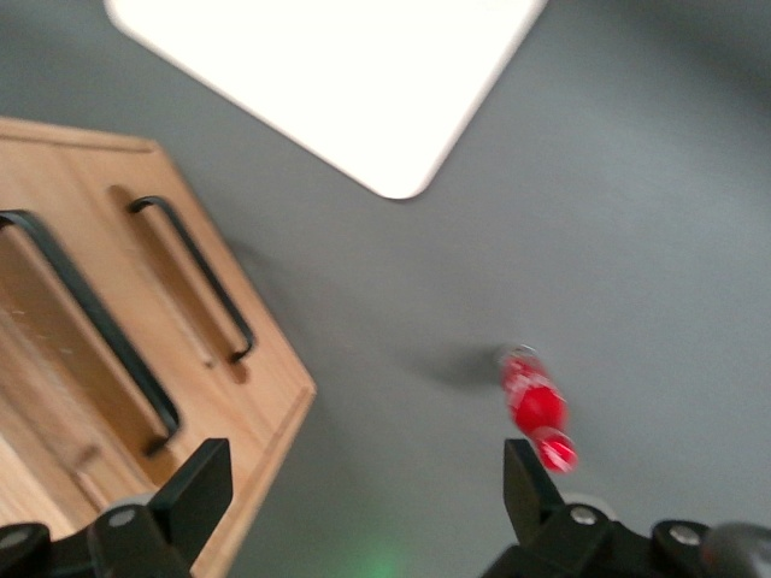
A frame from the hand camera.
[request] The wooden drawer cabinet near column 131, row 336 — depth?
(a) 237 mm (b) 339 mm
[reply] (b)
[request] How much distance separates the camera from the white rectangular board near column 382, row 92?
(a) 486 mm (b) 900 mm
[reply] (a)
